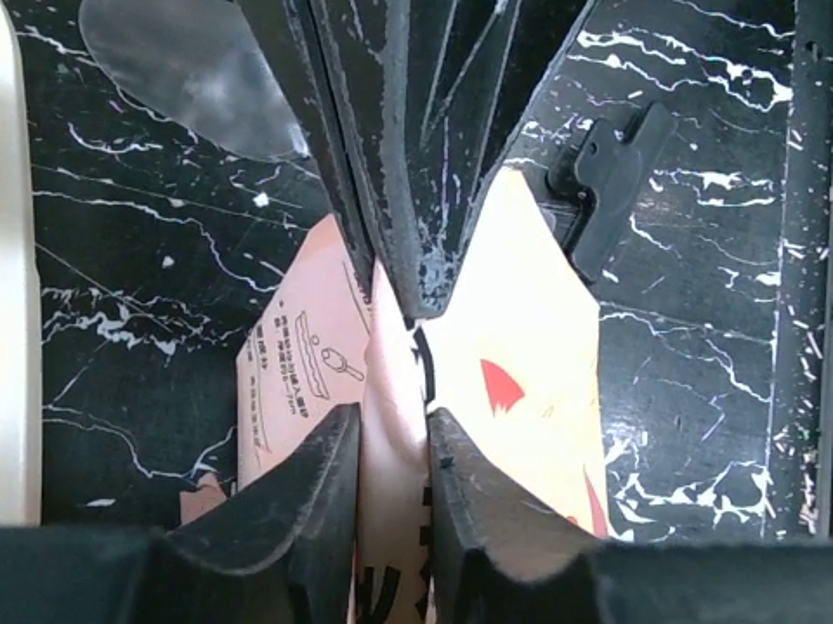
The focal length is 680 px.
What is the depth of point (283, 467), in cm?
10.6
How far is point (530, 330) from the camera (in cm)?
18.2
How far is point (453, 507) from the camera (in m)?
0.092
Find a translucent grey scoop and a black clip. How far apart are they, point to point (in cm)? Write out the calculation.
Translucent grey scoop: at (179, 49), depth ≈ 30.5 cm
Black clip: at (599, 174), depth ≈ 31.4 cm
Offset in the image plane ≈ 20.1 cm
Depth offset = 31.4 − 30.5 = 0.9 cm
Distance = √(offset in the image plane² + depth offset²) = √(20.1² + 0.9²) = 20.1 cm
